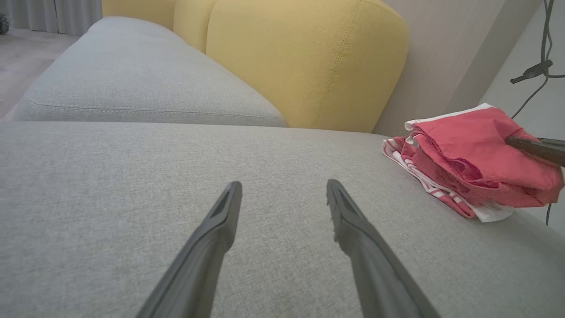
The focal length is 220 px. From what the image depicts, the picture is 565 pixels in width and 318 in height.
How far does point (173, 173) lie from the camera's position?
0.188 metres

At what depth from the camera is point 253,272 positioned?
13.0 cm

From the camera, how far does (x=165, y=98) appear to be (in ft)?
1.440

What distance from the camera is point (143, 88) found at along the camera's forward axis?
0.434m

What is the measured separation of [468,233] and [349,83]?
450 millimetres

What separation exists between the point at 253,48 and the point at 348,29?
16.93 inches

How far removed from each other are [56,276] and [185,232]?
6.4 centimetres

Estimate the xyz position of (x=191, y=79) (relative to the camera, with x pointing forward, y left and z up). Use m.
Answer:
(0.540, 0.229, 0.226)

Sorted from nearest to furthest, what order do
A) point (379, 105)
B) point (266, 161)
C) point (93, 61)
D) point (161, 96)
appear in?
1. point (266, 161)
2. point (161, 96)
3. point (93, 61)
4. point (379, 105)

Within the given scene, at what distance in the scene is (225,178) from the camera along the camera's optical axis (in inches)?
7.88

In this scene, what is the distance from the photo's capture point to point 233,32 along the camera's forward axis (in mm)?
964

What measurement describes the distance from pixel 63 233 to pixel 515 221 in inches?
21.00

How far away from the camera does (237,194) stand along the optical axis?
0.097 metres

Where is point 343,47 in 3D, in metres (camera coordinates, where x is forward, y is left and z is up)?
(0.522, -0.150, 0.297)

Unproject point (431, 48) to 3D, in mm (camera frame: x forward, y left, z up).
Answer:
(614, -438, 353)

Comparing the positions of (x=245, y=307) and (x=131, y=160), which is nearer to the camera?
(x=245, y=307)

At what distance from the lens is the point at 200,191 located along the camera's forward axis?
177 mm

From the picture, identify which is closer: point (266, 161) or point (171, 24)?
point (266, 161)

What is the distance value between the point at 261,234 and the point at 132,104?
1.301 feet

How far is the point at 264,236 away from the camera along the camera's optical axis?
0.155m

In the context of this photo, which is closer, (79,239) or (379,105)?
(79,239)

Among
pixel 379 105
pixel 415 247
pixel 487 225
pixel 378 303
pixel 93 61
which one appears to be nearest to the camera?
pixel 378 303

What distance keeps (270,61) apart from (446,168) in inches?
25.05
